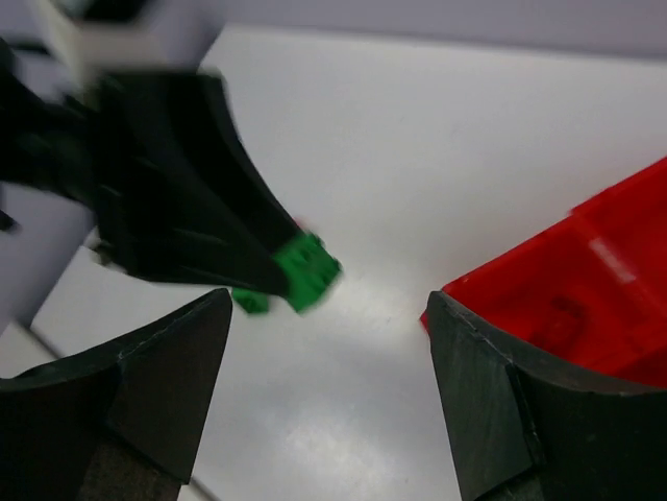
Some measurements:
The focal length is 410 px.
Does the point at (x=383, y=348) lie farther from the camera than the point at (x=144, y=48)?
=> Yes
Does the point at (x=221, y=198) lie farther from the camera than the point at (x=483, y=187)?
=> No
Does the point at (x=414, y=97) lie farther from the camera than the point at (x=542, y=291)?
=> Yes
